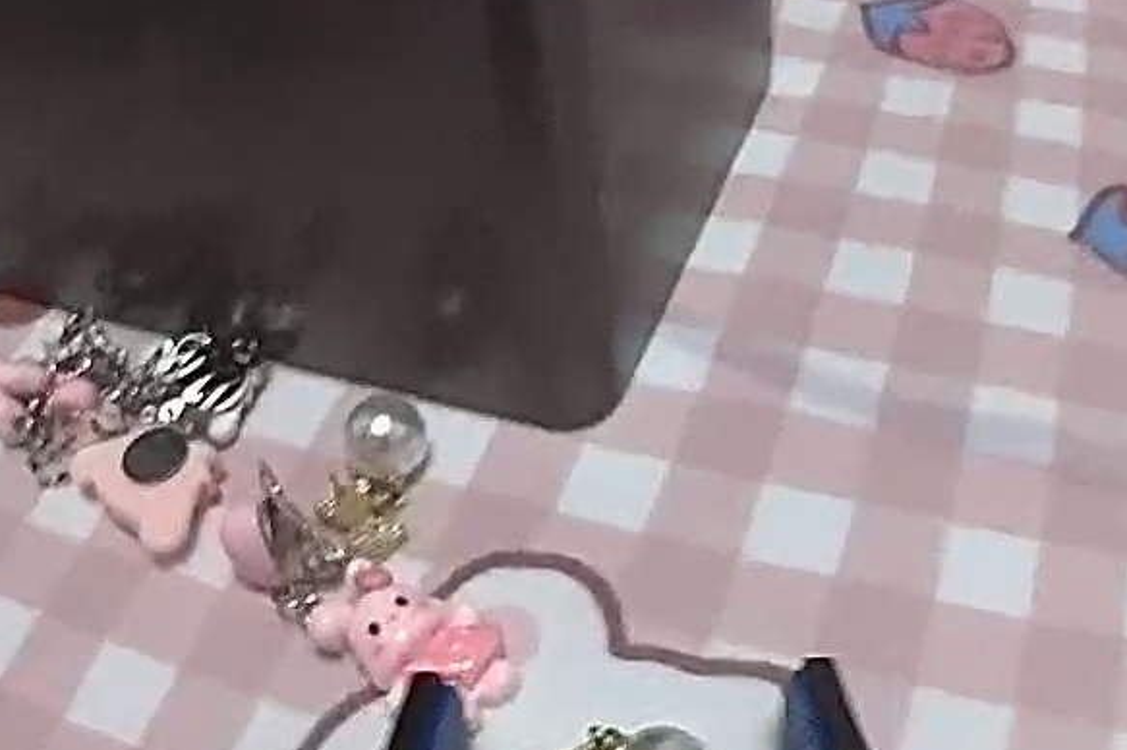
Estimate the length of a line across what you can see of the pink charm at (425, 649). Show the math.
Actual size ≈ 2.5 cm
Endpoints: (323, 601), (514, 691)
Size in the image = √((514 - 323)² + (691 - 601)²) = 211 px
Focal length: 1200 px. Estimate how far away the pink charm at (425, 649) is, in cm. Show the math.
Distance = focal length · actual size / size in the image = 1200 · 2.5 / 211 = 14.2 cm
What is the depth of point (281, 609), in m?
0.144
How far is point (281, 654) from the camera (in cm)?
14.1
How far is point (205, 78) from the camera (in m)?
0.133
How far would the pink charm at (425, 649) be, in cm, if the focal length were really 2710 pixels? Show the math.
Distance = focal length · actual size / size in the image = 2710 · 2.5 / 211 = 32.1 cm
